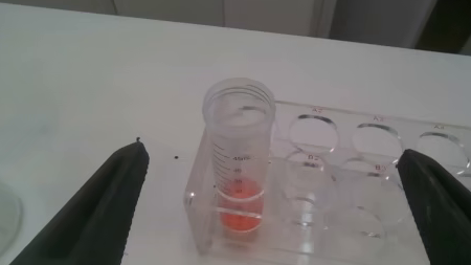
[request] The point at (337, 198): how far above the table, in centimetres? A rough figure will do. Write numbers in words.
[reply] four centimetres
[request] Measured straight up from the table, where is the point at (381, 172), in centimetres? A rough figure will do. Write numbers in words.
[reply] five centimetres
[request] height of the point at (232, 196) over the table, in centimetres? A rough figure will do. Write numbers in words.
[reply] six centimetres
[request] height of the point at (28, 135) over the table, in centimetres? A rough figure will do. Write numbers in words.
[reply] zero centimetres
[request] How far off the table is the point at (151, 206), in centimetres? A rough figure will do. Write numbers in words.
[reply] zero centimetres
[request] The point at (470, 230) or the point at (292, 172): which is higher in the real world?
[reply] the point at (470, 230)
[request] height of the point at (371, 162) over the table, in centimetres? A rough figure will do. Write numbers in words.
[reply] six centimetres
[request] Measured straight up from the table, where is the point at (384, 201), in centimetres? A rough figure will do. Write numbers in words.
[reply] four centimetres
